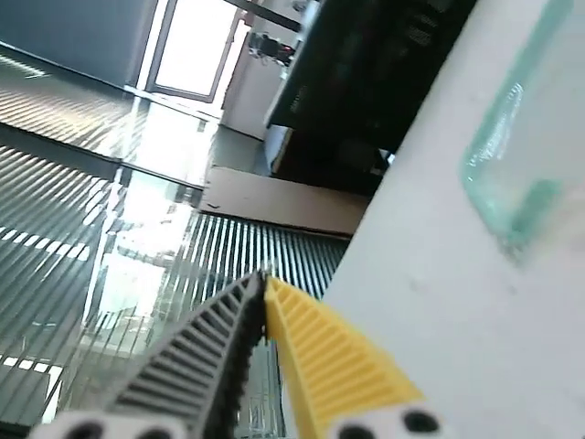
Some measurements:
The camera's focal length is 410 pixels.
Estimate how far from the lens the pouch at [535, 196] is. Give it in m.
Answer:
The distance between the lens and the pouch at [535, 196] is 0.331 meters.
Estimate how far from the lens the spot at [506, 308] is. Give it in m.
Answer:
The distance between the lens and the spot at [506, 308] is 0.324 meters.
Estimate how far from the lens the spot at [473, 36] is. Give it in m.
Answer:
The distance between the lens and the spot at [473, 36] is 0.489 meters.
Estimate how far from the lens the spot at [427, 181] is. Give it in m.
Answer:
The distance between the lens and the spot at [427, 181] is 0.489 meters.
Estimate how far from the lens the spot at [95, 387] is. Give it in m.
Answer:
The distance between the lens and the spot at [95, 387] is 0.623 meters.
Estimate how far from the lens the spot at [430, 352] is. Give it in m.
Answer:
The distance between the lens and the spot at [430, 352] is 0.391 meters.
